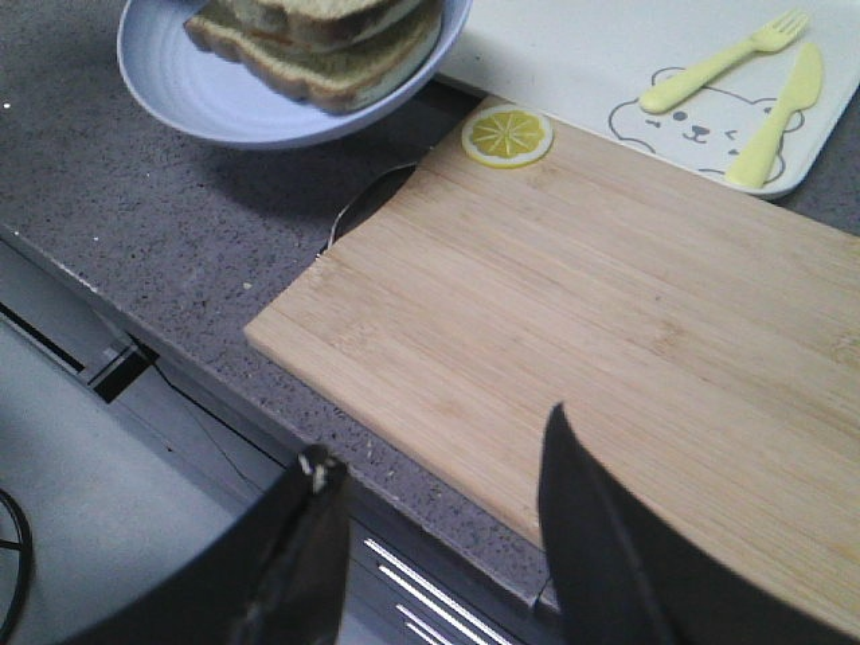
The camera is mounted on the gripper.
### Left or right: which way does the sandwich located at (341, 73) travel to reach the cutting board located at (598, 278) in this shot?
right

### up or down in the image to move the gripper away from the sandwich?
down

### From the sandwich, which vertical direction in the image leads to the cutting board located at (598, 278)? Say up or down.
down

